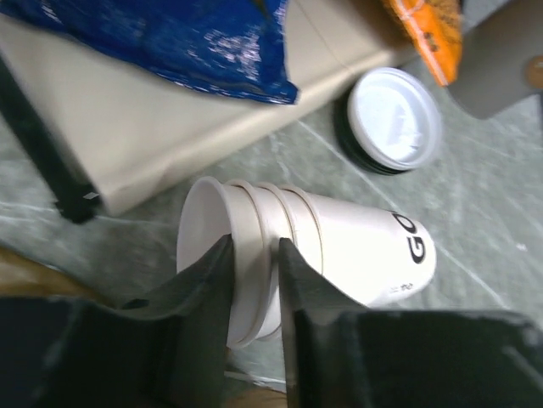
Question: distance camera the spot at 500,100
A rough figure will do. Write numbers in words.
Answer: Thirty-eight centimetres.

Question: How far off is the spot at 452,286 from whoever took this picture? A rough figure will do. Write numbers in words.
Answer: Thirty-one centimetres.

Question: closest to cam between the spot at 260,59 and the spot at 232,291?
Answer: The spot at 232,291.

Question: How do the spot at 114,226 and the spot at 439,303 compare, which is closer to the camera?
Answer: The spot at 114,226.

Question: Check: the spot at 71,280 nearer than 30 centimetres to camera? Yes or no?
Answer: Yes.

